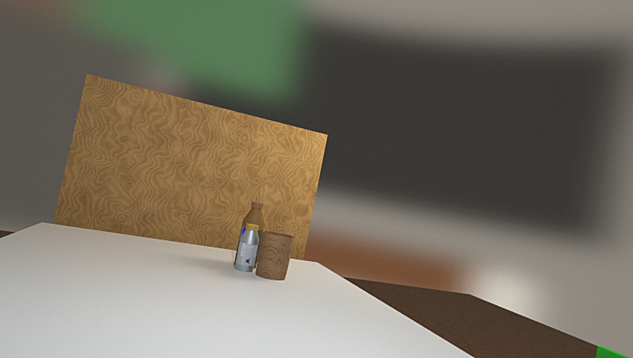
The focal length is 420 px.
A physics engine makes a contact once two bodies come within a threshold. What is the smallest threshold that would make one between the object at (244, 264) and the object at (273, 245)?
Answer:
0.8 cm
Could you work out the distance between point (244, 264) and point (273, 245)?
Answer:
9.3 cm
